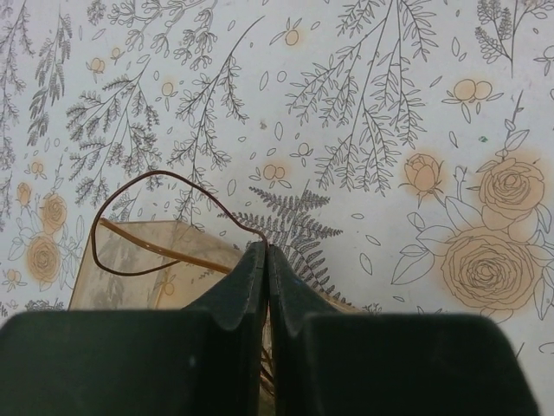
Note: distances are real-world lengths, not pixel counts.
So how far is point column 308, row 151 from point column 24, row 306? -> 27.5 cm
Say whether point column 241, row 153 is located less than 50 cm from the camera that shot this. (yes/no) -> yes
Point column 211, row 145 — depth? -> 21.7 cm
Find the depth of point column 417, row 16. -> 17.2 cm
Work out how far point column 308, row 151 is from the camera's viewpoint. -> 19.5 cm
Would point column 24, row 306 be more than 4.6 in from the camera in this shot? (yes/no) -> yes
